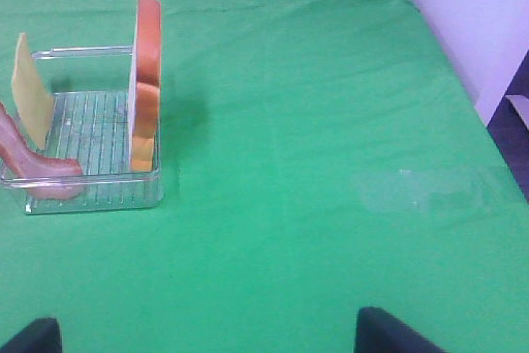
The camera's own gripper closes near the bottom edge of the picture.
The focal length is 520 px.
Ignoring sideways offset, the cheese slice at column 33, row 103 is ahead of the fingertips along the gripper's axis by 41.2cm.
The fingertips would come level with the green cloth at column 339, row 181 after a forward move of 36.0cm.
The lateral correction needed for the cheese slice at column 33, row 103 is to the left.
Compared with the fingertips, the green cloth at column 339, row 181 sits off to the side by 13.6cm to the right.
